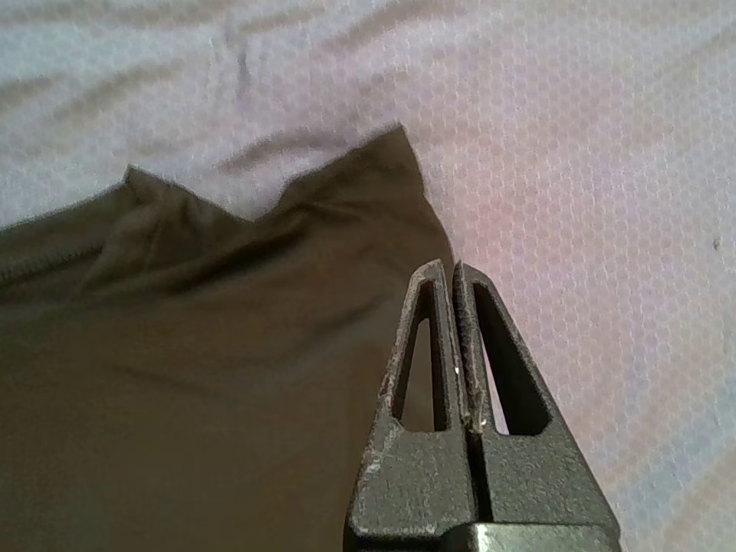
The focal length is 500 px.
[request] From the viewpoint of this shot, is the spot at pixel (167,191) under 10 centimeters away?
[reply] No.
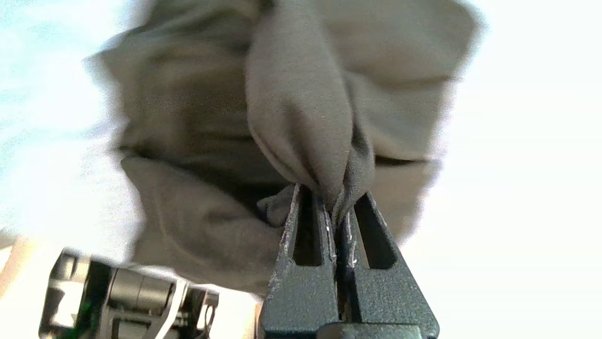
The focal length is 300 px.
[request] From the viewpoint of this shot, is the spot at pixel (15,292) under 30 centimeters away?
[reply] No.
